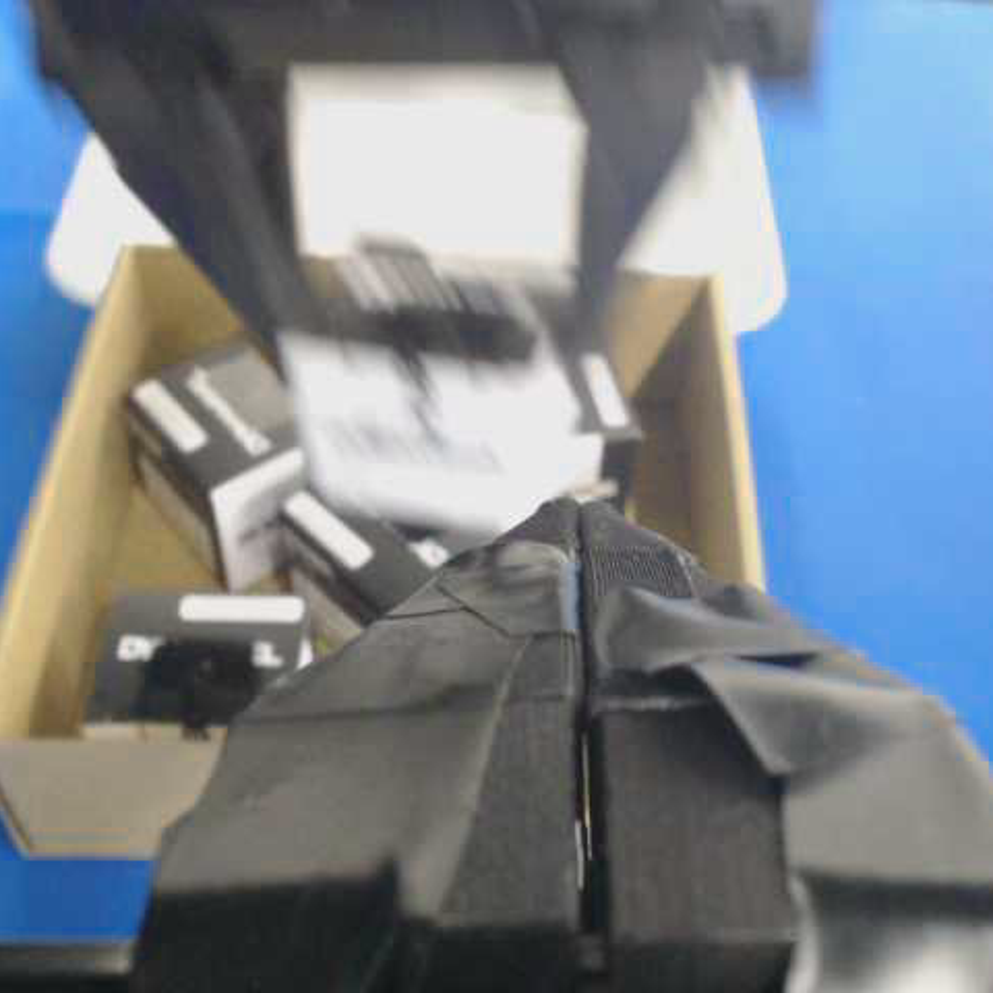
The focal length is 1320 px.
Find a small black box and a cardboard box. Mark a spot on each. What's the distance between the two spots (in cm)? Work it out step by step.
Small black box: at (218, 456), depth ≈ 43.3 cm
Cardboard box: at (71, 795), depth ≈ 37.0 cm
Gap across the image ≈ 10.0 cm
Depth gap = 43.3 − 37.0 = 6.3 cm
Straight-line distance = √(gap across the image² + depth gap²) = √(10.0² + 6.3²) = 11.8 cm
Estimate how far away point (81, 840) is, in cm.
39.1
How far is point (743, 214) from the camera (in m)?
0.591
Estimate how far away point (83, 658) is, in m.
0.431
